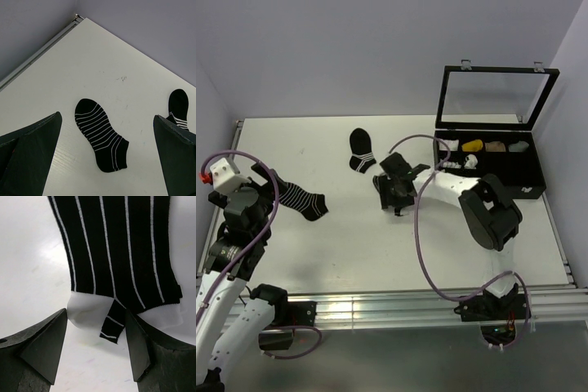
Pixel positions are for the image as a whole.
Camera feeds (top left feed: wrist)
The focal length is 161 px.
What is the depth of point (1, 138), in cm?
8.7
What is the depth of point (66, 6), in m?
0.55
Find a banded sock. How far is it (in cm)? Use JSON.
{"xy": [179, 106], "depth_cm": 55.9}
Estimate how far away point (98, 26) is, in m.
0.63
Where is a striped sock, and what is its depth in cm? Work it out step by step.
Location: (100, 140)
Endpoints: (84, 98), (121, 169)
Apparent span = sqrt((121 - 84)^2 + (169 - 98)^2) = 80 px
Actual span: about 20.7 cm
Distance = focal length * actual span / apparent span = 161 * 20.7 / 80 = 41.7 cm
